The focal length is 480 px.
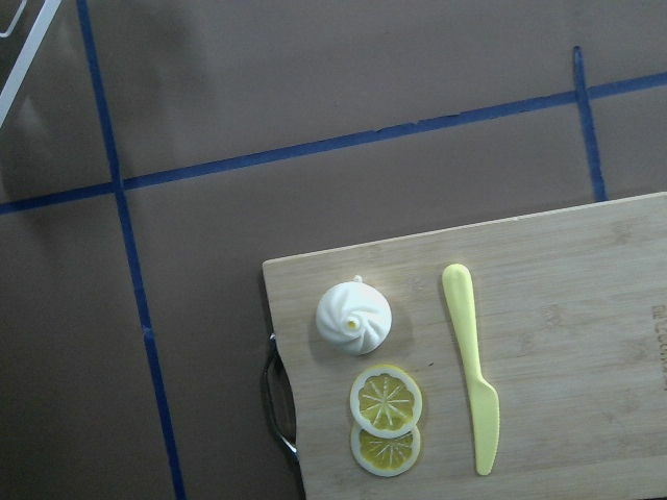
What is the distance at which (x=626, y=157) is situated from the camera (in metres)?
0.386

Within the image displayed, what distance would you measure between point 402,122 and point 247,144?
0.134 m

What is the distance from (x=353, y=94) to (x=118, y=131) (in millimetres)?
211

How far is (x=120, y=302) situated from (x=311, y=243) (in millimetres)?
183

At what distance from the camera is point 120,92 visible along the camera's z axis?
1.408 feet

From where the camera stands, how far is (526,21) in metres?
0.390

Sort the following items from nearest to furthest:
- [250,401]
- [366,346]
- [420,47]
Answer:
1. [366,346]
2. [420,47]
3. [250,401]

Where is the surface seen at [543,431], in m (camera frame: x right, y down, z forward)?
(0.168, 0.144, 0.389)

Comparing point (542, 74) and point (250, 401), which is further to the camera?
point (250, 401)

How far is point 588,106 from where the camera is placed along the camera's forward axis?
0.388 m

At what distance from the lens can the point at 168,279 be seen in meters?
0.433

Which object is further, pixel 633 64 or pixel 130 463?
pixel 130 463

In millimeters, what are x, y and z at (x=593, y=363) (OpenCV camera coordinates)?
(205, 87, 382)

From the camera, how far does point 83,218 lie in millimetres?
438

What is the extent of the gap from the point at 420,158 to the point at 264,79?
15.0 centimetres

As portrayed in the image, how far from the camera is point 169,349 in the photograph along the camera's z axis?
17.16 inches

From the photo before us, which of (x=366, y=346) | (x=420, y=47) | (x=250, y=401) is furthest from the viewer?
(x=250, y=401)

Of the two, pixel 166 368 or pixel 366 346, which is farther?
pixel 166 368

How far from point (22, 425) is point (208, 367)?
19.4 centimetres

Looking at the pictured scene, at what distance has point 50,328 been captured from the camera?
447 millimetres

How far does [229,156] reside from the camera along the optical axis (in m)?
0.422

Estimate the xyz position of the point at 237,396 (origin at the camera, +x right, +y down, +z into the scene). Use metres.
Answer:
(-0.086, 0.128, 0.431)

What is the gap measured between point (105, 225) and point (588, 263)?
410 mm
